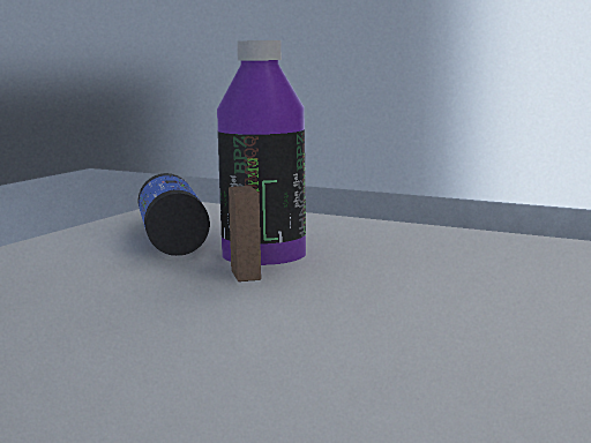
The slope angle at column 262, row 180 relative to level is 90°.
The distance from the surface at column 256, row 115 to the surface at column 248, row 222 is 2.9in.
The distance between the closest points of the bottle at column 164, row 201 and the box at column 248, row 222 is 2.1in.
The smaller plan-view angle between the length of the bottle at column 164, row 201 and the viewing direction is 14°.
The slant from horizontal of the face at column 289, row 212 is 90°.
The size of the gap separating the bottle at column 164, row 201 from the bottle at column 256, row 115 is 0.3in.
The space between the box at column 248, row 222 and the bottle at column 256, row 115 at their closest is 0.5in.
